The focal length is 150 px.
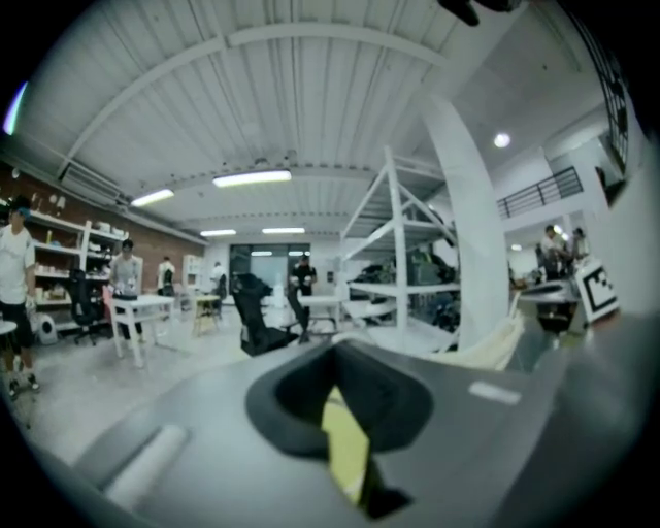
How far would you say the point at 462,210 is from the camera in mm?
791

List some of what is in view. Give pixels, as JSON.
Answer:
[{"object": "bag", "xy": [497, 348]}]

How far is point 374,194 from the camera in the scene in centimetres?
131.9

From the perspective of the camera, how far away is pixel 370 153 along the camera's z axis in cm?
195.1

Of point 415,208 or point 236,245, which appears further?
point 236,245

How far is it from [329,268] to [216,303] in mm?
3579

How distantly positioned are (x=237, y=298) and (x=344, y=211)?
11.414 feet

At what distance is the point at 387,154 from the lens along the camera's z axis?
899mm

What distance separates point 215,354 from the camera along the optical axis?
5.717 feet

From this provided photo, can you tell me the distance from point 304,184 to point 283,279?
124.80 inches

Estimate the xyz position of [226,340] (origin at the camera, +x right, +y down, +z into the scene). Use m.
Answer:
(-1.884, 1.374, 2.281)

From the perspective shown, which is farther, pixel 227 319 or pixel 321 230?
pixel 321 230

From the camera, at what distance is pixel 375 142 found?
1.746 metres

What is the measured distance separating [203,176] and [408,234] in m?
3.345

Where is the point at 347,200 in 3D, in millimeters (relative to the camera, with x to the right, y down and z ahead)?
(355, -1494, 3458)

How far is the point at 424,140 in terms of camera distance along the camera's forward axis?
1573mm

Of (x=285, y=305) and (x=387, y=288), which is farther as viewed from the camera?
(x=285, y=305)

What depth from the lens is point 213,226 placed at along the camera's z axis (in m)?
4.000
